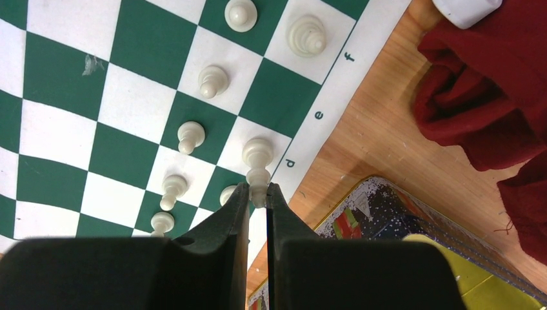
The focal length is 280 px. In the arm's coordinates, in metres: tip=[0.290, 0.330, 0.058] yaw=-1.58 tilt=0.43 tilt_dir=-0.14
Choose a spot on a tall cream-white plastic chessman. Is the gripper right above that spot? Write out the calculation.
Tall cream-white plastic chessman: at (257, 155)
Going straight down, the gripper lands at: (259, 170)
Error right in the picture ≈ 0.000 m
Error up in the picture ≈ 0.008 m
Picture right, in the arm's axes = (cos(yaw), sin(yaw)) = (cos(-1.58), sin(-1.58)) = (-0.009, -1.000)
Picture up, in the arm's axes = (-sin(yaw), cos(yaw)) = (1.000, -0.009)
Move = error right × picture right + error up × picture up = 0.000 × (-0.009, -1.000) + 0.008 × (1.000, -0.009) = (0.008, 0.000) m
Goal = tip + move = (0.290, 0.330) + (0.008, 0.000) = (0.298, 0.330) m
Length of the move = √(0.008² + 0.000²) = 0.008 m
Lined up (within 0.02 m)? 0.008 < 0.02, so yes
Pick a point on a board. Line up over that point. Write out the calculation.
Board: at (58, 71)
Going straight down, the gripper lands at: (259, 170)
Error right in the picture ≈ -0.106 m
Error up in the picture ≈ 0.058 m
Picture right, in the arm's axes = (cos(yaw), sin(yaw)) = (cos(-1.58), sin(-1.58)) = (-0.009, -1.000)
Picture up, in the arm's axes = (-sin(yaw), cos(yaw)) = (1.000, -0.009)
Move = error right × picture right + error up × picture up = -0.106 × (-0.009, -1.000) + 0.058 × (1.000, -0.009) = (0.059, 0.105) m
Goal = tip + move = (0.290, 0.330) + (0.059, 0.105) = (0.349, 0.435) m
Length of the move = √(0.059² + 0.105²) = 0.120 m
Lined up already (within 0.02 m)? 0.120 ≥ 0.02, so no
